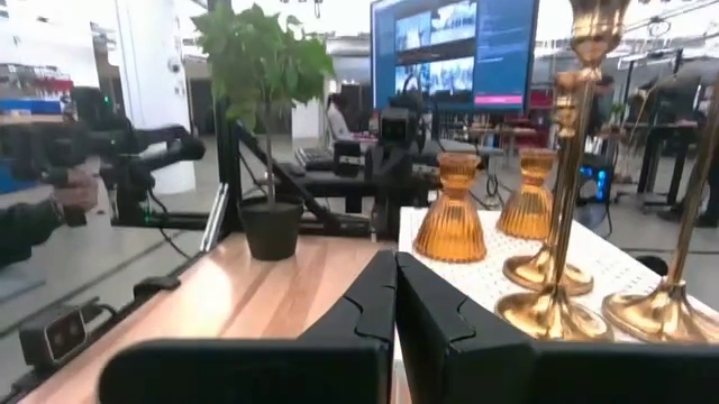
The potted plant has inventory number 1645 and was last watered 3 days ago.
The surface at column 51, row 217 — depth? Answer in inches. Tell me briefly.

Close to 27 inches.

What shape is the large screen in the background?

It is rectangular.

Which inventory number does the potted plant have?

The potted plant's inventory number is 1645.

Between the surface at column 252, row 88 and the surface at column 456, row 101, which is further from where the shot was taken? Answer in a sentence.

The surface at column 456, row 101 lies farther out.

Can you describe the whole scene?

A black gripper reaches over a light wooden table, with a leafy plant in a dark pot towards the back. On the right, amber ribbed glass pieces and tall gold stands sit on a white surface. Behind them are robotic equipment, a large lit screen and a bright open workspace with a person in the distance.

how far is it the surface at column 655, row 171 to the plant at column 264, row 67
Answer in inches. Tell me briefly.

roughly 205 inches

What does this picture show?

It shows a robot gripper's view of a wooden tabletop with a leafy potted plant, amber glass pieces and shiny gold stands, in a busy workshop-like room.

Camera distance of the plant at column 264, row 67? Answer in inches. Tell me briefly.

22 inches or so.

